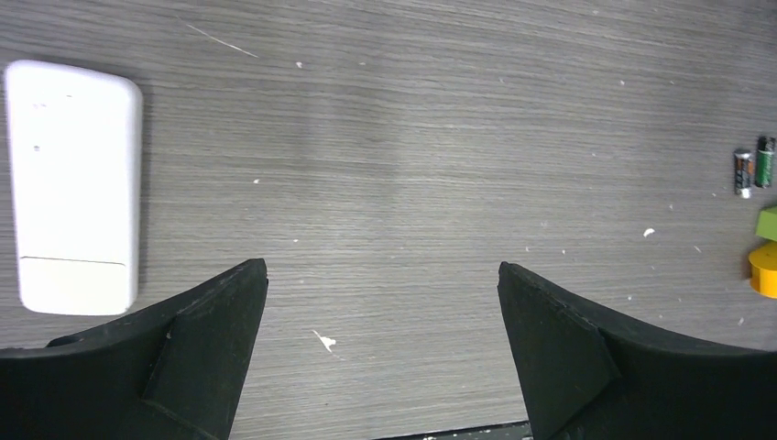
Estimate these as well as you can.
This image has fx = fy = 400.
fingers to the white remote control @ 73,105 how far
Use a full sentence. From the fingertips, the distance to the white remote control @ 73,105 comes to 6.8 inches.
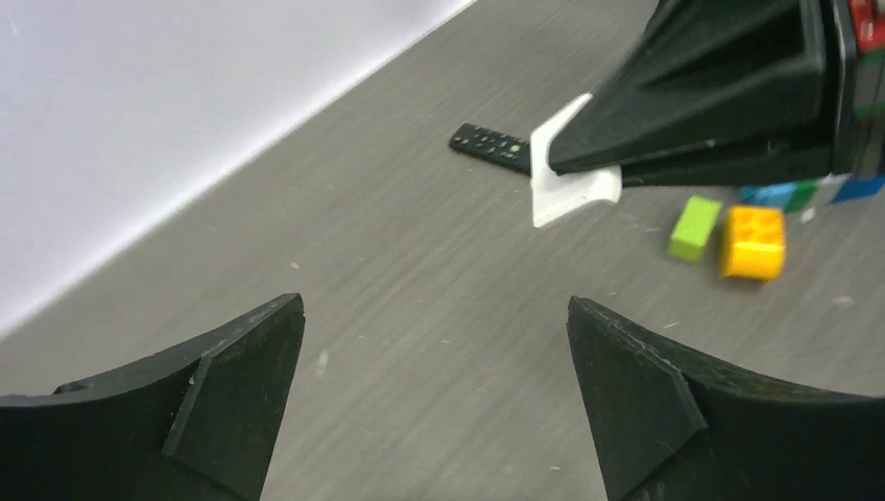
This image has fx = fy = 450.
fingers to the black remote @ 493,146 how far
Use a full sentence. From the fingertips, the distance to the black remote @ 493,146 comes to 15.1 inches.
